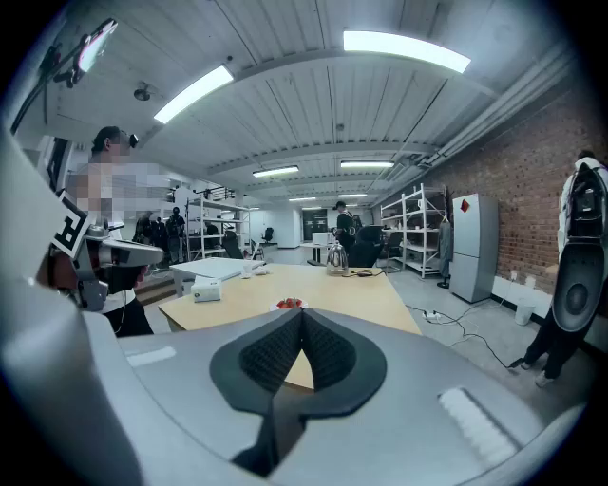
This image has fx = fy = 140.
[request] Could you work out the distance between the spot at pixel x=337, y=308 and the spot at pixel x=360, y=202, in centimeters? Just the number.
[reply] 510.3
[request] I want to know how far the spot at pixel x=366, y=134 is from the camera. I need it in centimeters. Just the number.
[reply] 223.9
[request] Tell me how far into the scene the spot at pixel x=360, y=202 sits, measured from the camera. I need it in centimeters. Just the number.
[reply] 498.5
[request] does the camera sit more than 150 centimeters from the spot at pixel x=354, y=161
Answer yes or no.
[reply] Yes.
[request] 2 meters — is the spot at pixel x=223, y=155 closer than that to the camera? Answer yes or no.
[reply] No.
